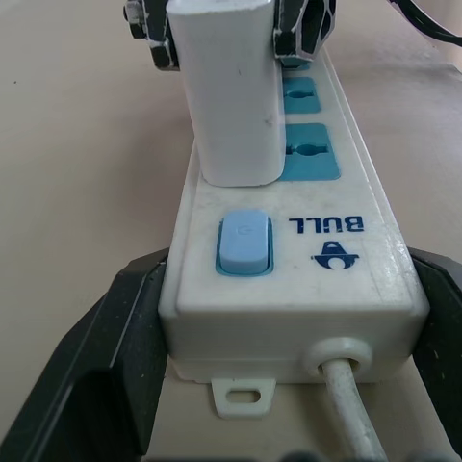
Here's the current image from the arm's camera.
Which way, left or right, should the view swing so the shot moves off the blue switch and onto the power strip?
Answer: right
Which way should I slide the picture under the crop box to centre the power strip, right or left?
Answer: left
